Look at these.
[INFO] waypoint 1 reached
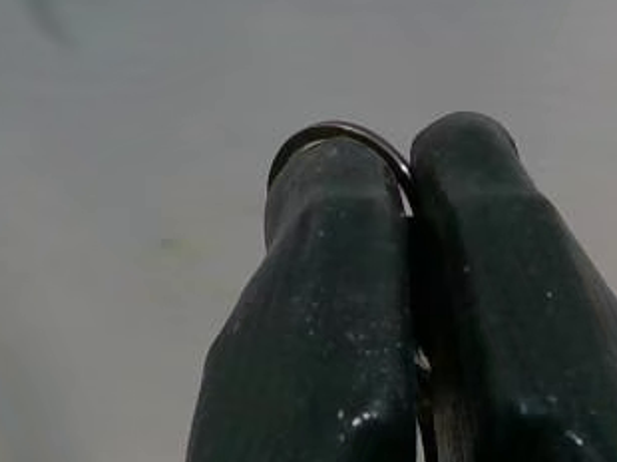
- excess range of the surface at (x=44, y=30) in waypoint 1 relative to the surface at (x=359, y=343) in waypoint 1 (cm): 29.1
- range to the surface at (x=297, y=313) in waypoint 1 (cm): 6.4
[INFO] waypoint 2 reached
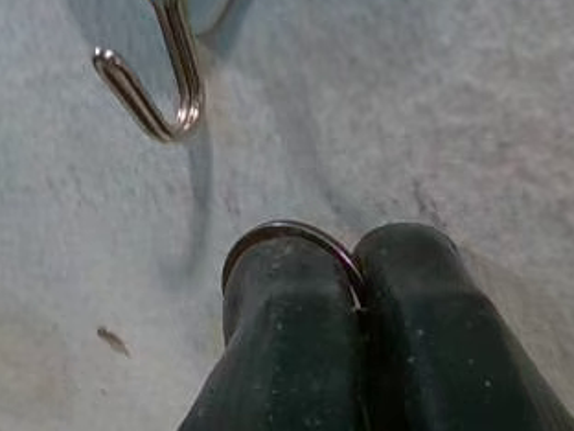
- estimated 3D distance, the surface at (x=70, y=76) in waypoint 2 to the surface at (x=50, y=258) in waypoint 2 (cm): 5.4
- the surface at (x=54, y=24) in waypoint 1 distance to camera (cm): 35.0
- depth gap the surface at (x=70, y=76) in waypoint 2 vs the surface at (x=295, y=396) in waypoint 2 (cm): 6.3
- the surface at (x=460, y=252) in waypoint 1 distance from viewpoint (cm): 7.0
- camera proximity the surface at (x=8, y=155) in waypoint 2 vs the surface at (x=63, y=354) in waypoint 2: surface at (x=8, y=155) in waypoint 2
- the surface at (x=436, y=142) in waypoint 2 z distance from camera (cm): 9.5
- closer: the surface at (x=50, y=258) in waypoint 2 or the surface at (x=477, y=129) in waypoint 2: surface at (x=477, y=129) in waypoint 2
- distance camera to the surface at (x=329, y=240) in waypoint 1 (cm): 7.0
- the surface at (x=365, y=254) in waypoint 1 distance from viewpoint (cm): 6.9
